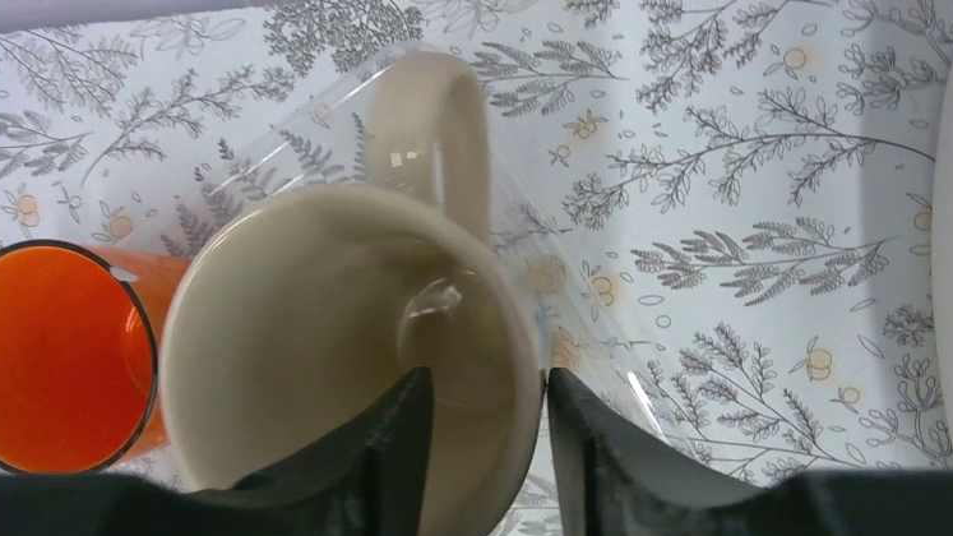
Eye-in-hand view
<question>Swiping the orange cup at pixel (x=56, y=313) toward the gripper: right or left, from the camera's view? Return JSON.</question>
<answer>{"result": "right"}</answer>
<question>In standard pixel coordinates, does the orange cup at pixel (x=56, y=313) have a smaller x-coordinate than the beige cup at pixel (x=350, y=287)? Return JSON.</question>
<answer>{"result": "yes"}</answer>
